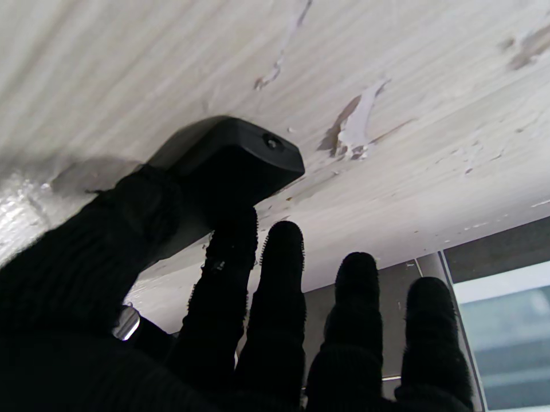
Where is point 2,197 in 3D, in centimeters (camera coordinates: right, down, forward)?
(-8.9, -0.3, 9.4)

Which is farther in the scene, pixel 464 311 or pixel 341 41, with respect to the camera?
pixel 464 311

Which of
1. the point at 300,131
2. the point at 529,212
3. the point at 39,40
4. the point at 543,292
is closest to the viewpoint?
the point at 39,40

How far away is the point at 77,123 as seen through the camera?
0.077m

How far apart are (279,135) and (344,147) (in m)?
0.031

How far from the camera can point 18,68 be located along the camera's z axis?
0.197ft

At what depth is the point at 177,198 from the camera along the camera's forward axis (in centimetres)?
9.0

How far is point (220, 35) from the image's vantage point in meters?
0.067

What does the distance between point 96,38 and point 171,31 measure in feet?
0.048

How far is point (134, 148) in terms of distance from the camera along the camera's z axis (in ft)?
0.298

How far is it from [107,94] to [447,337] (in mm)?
136

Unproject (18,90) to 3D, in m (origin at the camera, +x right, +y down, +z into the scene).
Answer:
(-0.056, -0.025, 0.064)

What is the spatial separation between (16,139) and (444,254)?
468 millimetres

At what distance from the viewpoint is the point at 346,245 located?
0.854ft

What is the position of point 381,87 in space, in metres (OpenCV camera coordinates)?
(0.031, -0.035, 0.096)

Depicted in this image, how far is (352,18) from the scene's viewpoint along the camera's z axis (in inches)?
2.84

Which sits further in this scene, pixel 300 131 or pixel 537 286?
pixel 537 286

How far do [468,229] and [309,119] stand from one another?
28.3 cm

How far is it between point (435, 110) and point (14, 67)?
0.401ft

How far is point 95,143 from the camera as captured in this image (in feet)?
0.277

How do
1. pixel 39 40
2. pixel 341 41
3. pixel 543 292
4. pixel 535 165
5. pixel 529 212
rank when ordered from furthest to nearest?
pixel 543 292 > pixel 529 212 > pixel 535 165 > pixel 341 41 > pixel 39 40

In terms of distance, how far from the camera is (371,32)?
3.04 inches

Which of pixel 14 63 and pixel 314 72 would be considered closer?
pixel 14 63
